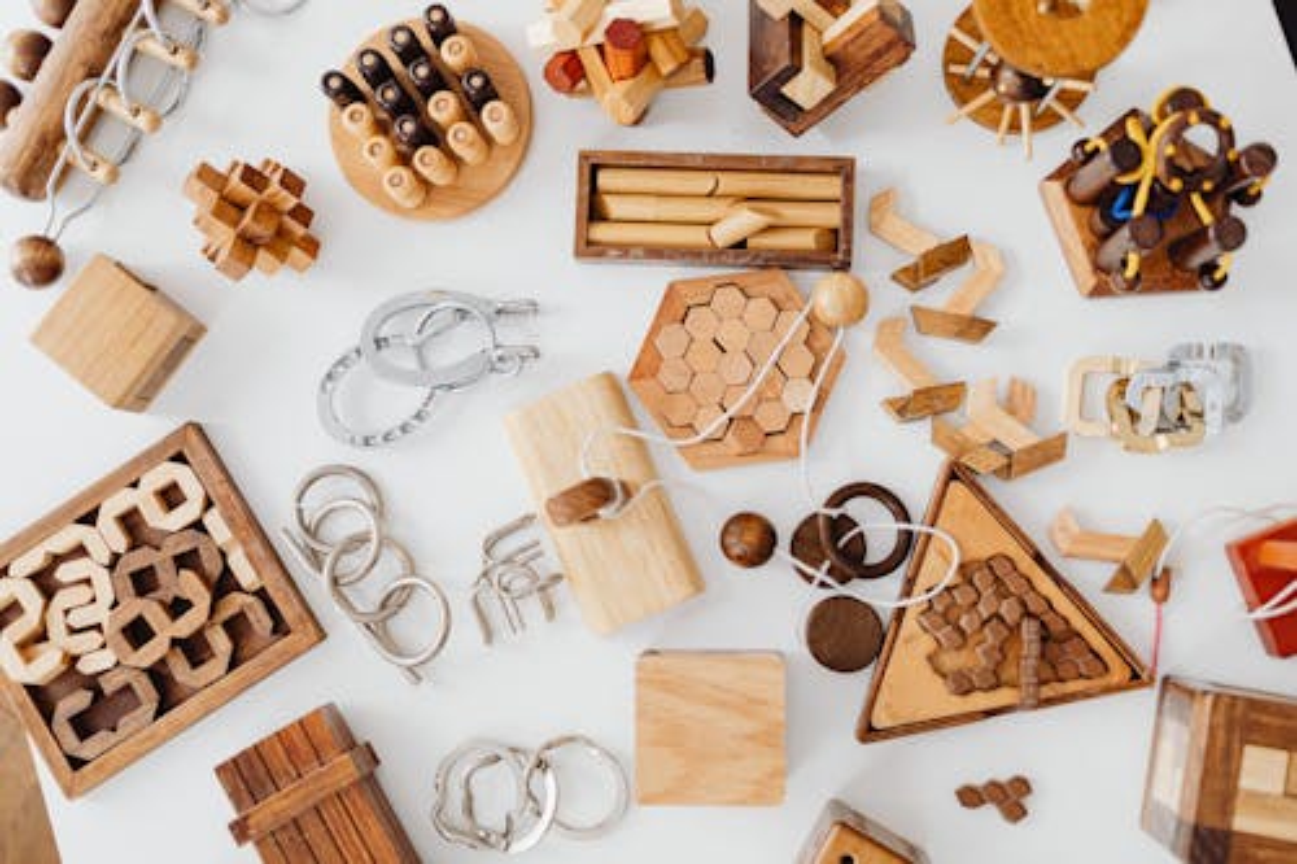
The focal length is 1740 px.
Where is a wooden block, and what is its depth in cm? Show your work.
Pixel: (605, 546)
Endpoints: (556, 393), (649, 613)
Size in the image = sqrt((649 - 556)^2 + (613 - 393)^2) = 239 px
Actual size: about 11.7 cm
Depth = focal length * actual size / size in the image = 1740 * 11.7 / 239 = 85.2 cm
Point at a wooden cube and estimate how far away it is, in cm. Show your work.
Pixel: (118, 336)
Endpoints: (55, 304), (180, 364)
Size in the image = sqrt((180 - 55)^2 + (364 - 304)^2) = 139 px
Actual size: about 6.8 cm
Depth = focal length * actual size / size in the image = 1740 * 6.8 / 139 = 85.1 cm
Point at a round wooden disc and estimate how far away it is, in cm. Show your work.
Pixel: (468, 177)
Endpoints: (356, 190), (522, 73)
Size in the image = sqrt((522 - 356)^2 + (190 - 73)^2) = 203 px
Actual size: about 10.2 cm
Depth = focal length * actual size / size in the image = 1740 * 10.2 / 203 = 87.4 cm
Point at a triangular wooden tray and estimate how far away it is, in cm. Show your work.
Pixel: (911, 647)
Endpoints: (867, 743), (1036, 548)
Size in the image = sqrt((1036 - 867)^2 + (743 - 548)^2) = 258 px
Actual size: about 12.6 cm
Depth = focal length * actual size / size in the image = 1740 * 12.6 / 258 = 85.0 cm
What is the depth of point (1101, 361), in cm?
85.7
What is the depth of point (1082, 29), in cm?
75.2
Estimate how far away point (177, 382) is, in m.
0.886
